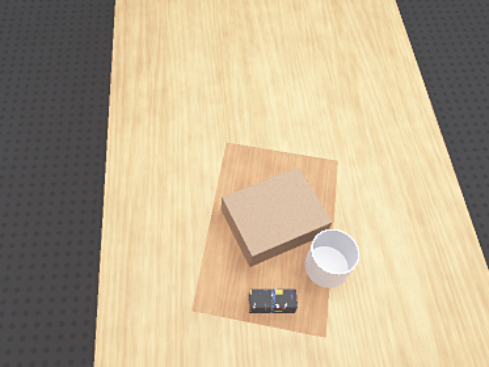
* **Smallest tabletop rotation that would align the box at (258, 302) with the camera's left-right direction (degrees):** 3
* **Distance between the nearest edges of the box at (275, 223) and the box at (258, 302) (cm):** 6
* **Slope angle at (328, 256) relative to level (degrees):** 0
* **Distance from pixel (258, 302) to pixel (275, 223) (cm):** 16
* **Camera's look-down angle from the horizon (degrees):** 61
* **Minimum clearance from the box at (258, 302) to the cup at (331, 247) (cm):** 5
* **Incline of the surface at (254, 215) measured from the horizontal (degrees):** 0
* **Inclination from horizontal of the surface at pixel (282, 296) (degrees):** 0
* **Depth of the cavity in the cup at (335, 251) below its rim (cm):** 8
